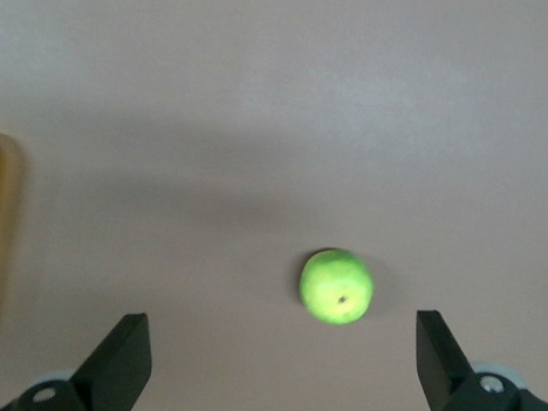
The approach-axis offset between the TCP and the green apple is 29 cm.
For the fingers to line up with the green apple, the hand should shift 4 cm right.
